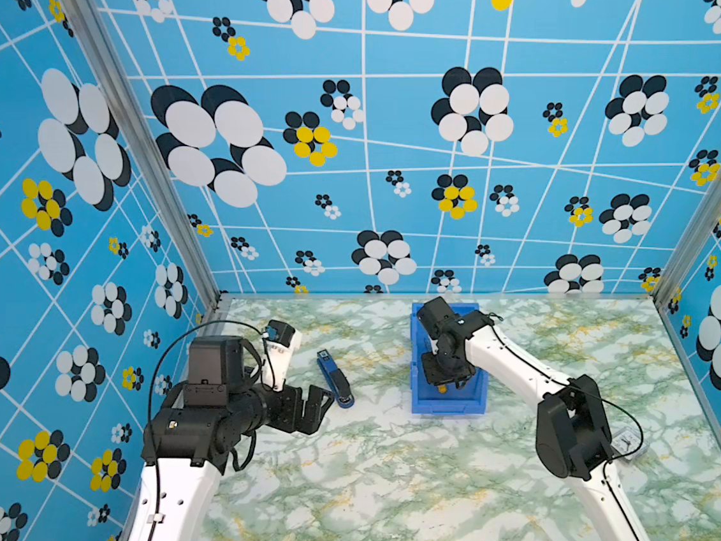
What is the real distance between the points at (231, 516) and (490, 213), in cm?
83.3
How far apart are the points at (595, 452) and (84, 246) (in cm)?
88.9
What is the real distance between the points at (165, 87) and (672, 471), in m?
1.205
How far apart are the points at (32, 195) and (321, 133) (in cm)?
49.3
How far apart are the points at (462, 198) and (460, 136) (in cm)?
14.5
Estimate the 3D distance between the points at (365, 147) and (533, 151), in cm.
34.6
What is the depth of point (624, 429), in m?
0.954
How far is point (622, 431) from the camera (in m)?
0.958
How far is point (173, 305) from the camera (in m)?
1.099
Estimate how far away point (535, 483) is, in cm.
90.6
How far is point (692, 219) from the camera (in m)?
1.076
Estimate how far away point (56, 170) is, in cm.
73.0
